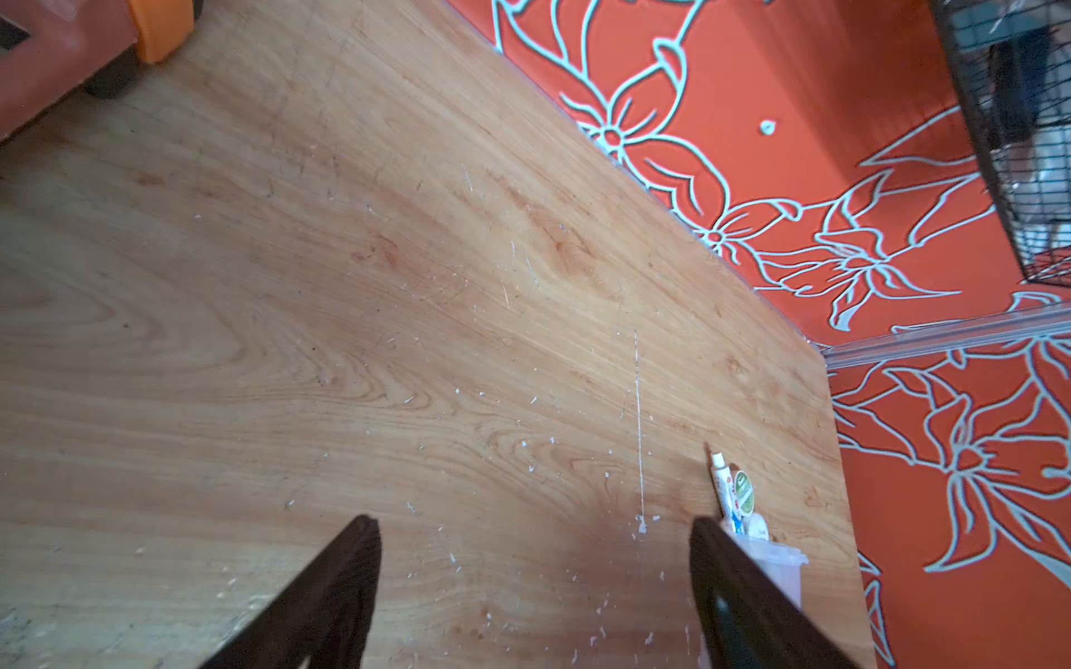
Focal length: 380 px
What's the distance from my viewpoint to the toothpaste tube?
399 millimeters.
